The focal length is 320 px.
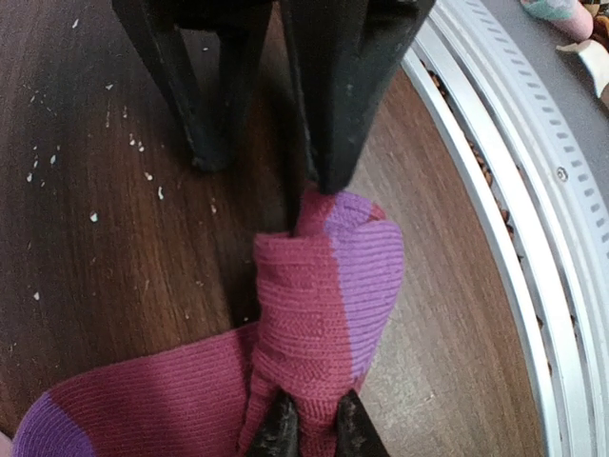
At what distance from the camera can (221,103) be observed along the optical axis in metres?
0.113

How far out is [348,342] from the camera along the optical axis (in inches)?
3.24

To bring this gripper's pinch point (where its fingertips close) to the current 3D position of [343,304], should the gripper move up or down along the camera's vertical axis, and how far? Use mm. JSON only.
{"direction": "up", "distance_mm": 36}

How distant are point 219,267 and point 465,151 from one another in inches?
5.19

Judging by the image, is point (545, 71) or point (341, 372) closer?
point (341, 372)

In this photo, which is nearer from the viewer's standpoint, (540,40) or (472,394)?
(472,394)

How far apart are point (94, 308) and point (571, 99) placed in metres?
0.344

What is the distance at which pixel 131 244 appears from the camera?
109 millimetres

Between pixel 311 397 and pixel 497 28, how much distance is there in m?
0.286

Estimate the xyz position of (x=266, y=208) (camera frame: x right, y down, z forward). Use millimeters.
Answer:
(-18, -11, 123)

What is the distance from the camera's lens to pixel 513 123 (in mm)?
164

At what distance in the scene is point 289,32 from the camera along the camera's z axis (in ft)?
0.197

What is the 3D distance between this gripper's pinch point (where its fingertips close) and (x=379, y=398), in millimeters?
31

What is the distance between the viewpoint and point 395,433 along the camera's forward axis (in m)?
0.108

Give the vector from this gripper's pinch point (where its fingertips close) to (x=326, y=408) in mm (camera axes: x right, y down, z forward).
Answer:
(3, -7, -14)

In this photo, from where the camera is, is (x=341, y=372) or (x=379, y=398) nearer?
(x=341, y=372)

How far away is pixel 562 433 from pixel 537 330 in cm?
7.0

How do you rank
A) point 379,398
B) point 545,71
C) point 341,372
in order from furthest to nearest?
point 545,71
point 379,398
point 341,372

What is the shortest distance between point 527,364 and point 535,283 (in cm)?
4.2

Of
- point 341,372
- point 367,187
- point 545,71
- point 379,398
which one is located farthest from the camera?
point 545,71

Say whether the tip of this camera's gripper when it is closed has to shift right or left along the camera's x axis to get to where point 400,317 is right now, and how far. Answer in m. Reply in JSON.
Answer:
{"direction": "right", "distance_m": 0.033}

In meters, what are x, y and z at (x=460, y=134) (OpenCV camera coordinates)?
(0.078, -0.055, 0.153)

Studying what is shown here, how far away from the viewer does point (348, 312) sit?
0.273 ft

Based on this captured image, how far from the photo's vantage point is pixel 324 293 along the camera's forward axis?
82 mm

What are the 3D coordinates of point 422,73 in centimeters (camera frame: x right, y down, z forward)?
(6.3, -9.4, 16.0)

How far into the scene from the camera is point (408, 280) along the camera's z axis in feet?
0.413

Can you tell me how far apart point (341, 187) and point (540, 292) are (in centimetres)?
12.7
